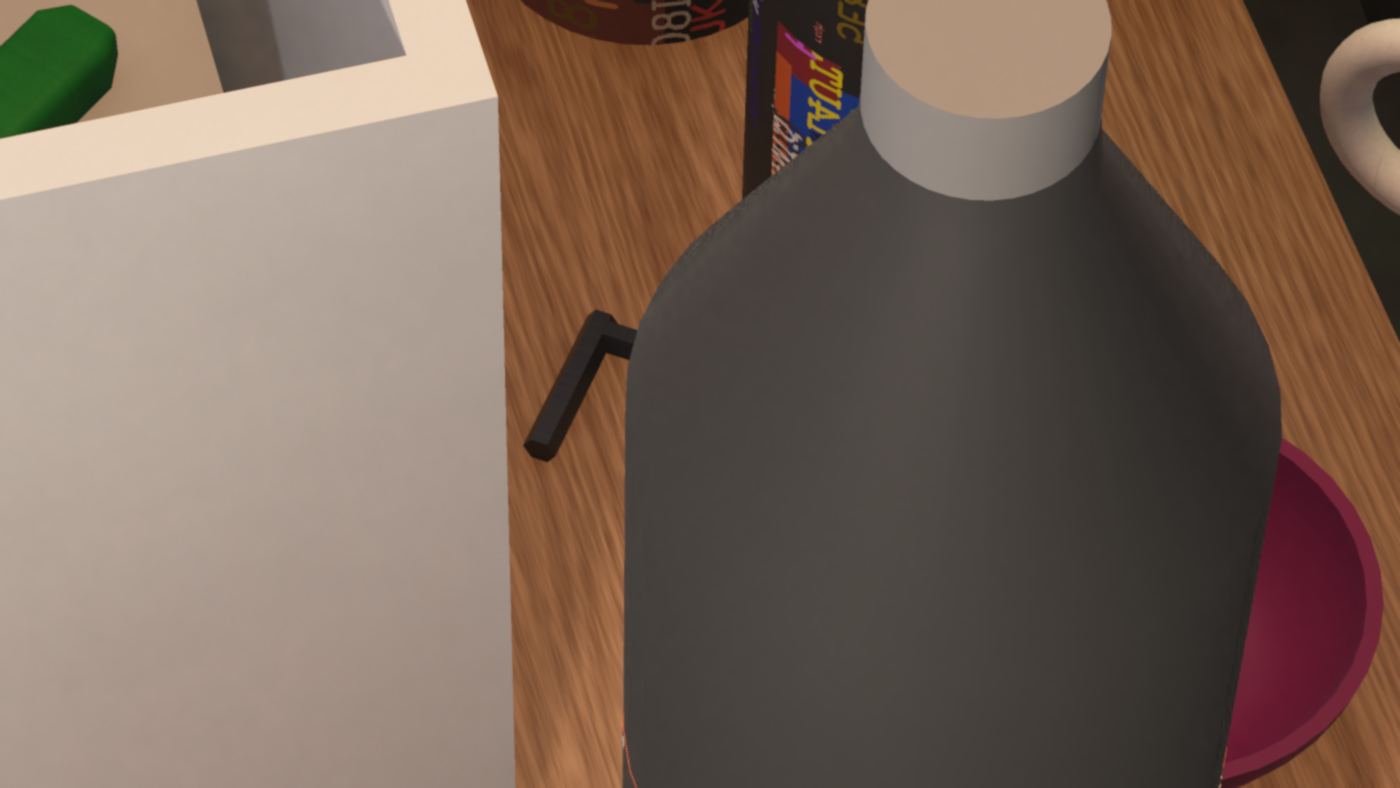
Distance of point (x=102, y=260) from the lens? Use a full sentence.
Answer:
The camera sees point (x=102, y=260) at a depth of 75.2cm.
Need depth of point (x=97, y=550) from the camera. Use a full sentence.
Answer:
The distance from the camera to point (x=97, y=550) is 80.9cm.
If I'm looking through this camera, how far away is point (x=18, y=519)? Use a full sentence.
Answer:
Relative to the camera, point (x=18, y=519) sits at a depth of 79.7cm.
I want to know how far point (x=429, y=491) is from the camera. Use a full sentence.
Answer:
From the viewpoint of this photo, point (x=429, y=491) is 82.1cm away.
